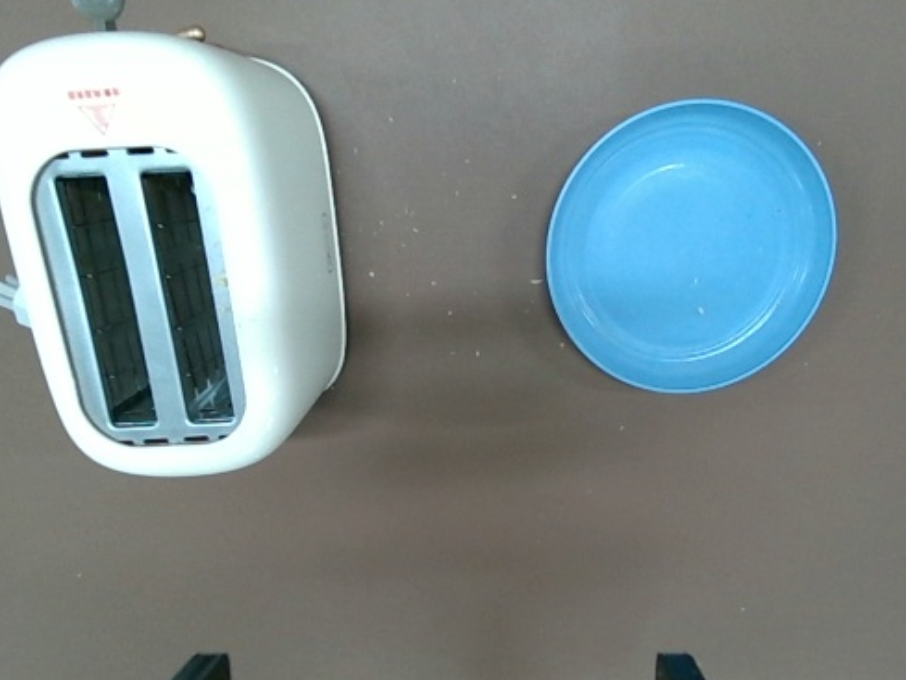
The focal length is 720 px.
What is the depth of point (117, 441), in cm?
38.4
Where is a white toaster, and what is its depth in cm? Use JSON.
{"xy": [173, 251], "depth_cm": 37.4}
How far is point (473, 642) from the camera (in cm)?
61.9
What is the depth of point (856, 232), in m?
0.51
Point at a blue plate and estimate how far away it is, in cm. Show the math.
Position in the image: (690, 243)
Edge pixels: (691, 100), (691, 391)
Size in pixels = 391 - 100 = 291 px
Physical size: about 19.9 cm
Depth = focal length * physical size / size in pixels = 720 * 19.9 / 291 = 49.2 cm
